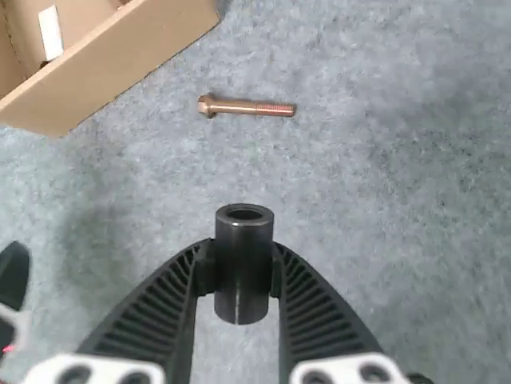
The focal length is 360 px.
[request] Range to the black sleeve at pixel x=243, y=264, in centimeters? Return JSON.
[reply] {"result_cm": 11.1}
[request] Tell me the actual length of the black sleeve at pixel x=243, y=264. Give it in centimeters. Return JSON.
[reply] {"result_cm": 4.0}
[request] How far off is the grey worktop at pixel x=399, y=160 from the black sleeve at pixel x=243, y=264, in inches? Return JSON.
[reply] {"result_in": 7.3}
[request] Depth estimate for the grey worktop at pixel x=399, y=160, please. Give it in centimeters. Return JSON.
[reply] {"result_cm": 25.8}
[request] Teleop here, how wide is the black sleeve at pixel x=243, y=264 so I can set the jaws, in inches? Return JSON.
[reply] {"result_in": 0.7}
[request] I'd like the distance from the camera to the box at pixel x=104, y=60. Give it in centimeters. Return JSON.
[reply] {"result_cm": 27.4}
